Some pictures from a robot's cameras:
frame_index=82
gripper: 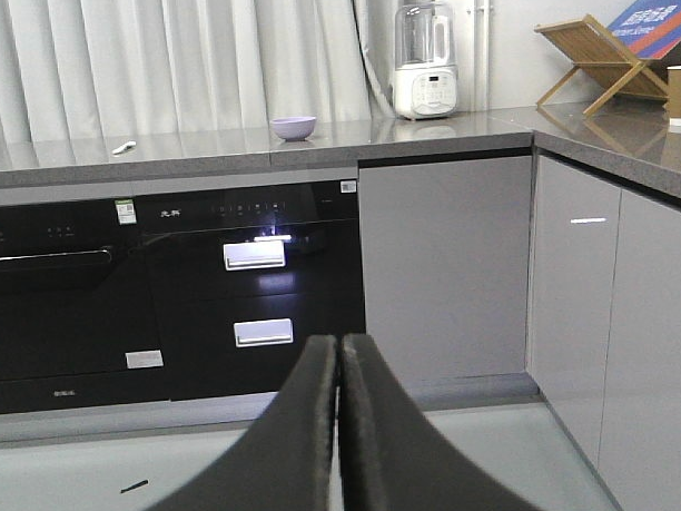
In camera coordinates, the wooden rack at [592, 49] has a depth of five feet.
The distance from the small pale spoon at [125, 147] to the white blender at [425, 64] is three feet.
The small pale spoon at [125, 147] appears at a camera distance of five feet.
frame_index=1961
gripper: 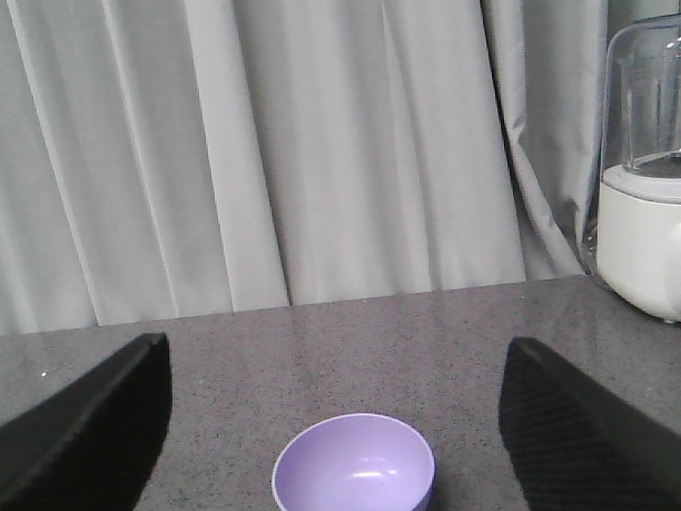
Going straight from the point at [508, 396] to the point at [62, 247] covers three feet.
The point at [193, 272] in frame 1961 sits three feet from the camera.
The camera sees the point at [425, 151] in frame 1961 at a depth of three feet.
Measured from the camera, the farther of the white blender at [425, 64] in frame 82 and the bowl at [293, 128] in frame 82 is the white blender.
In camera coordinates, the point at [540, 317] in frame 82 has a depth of five feet.
